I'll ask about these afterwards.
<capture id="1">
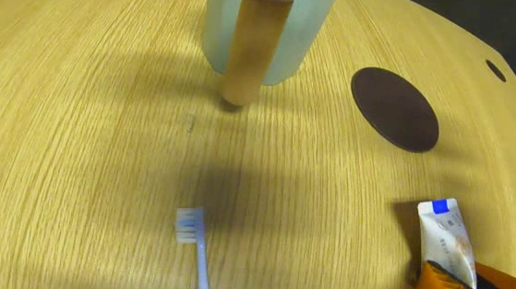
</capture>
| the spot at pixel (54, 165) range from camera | 15 cm |
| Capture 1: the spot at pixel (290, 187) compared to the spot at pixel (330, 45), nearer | the spot at pixel (290, 187) |
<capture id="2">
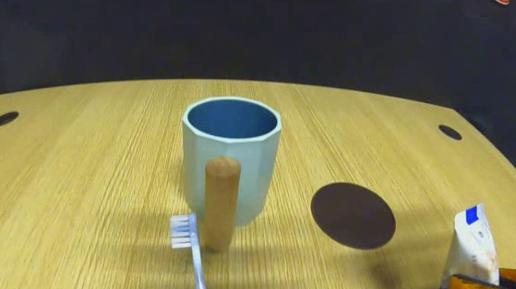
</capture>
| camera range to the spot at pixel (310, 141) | 42 cm |
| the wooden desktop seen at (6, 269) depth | 18 cm |
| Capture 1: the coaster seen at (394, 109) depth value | 26 cm |
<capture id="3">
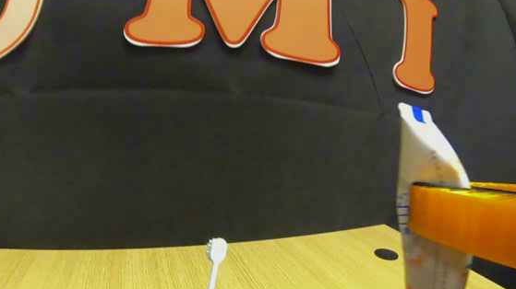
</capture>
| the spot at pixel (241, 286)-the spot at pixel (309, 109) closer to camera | the spot at pixel (241, 286) |
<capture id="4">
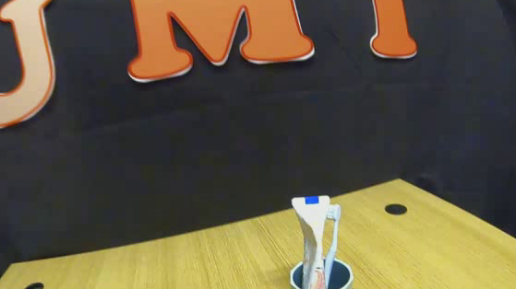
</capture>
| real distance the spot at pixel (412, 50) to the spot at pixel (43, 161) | 86 cm |
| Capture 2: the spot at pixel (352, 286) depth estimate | 23 cm |
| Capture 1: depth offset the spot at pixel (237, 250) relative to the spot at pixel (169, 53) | -6 cm |
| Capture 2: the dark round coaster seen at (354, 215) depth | 30 cm |
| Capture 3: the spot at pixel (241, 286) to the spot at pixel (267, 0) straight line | 54 cm |
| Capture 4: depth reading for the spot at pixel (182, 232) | 58 cm |
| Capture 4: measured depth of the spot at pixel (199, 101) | 52 cm |
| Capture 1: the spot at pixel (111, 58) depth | 21 cm |
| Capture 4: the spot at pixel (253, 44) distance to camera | 52 cm |
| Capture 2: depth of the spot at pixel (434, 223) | 31 cm |
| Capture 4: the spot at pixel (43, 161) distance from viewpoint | 44 cm |
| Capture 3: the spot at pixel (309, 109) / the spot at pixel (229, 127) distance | 16 cm |
